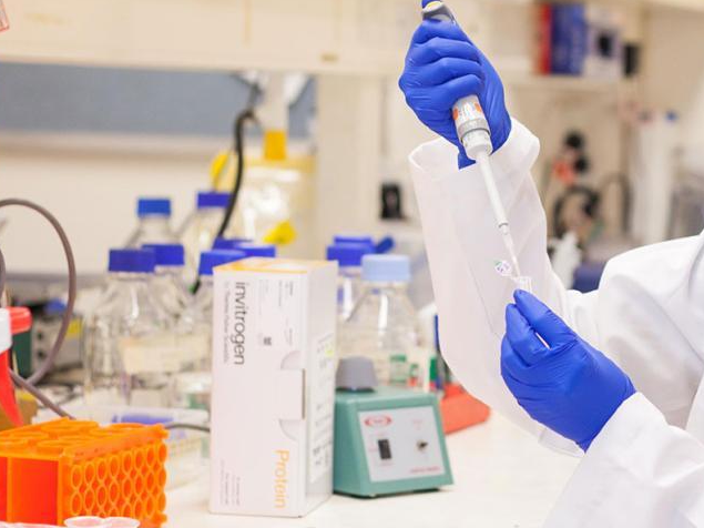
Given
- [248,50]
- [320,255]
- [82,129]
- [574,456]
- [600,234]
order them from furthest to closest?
[82,129], [600,234], [320,255], [248,50], [574,456]

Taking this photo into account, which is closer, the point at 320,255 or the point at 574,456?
the point at 574,456

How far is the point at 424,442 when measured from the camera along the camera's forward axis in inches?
73.6

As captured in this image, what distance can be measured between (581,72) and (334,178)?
2.17ft

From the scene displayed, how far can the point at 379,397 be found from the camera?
1.88m

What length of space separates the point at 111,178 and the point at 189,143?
313mm

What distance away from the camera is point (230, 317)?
173cm

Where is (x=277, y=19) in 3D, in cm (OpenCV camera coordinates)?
(-11, -38, 248)

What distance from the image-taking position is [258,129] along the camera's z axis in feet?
10.7

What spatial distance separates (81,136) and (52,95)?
196 millimetres

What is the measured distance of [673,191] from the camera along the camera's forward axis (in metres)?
3.63

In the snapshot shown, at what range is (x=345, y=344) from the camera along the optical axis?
2166mm

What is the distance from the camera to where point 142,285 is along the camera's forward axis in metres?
2.20

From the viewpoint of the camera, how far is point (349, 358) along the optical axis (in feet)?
6.25

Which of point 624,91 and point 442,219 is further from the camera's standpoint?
point 624,91

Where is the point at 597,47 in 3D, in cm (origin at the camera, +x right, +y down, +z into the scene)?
(55, -49, 343)

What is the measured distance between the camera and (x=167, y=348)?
214cm

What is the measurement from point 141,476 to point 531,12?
1988 millimetres

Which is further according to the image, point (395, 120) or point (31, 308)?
point (395, 120)

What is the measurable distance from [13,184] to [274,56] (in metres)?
2.40

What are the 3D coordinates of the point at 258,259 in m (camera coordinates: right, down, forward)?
(-0.11, -0.01, 1.90)

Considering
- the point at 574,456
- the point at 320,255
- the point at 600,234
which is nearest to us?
the point at 574,456

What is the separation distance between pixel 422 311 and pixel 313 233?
67cm
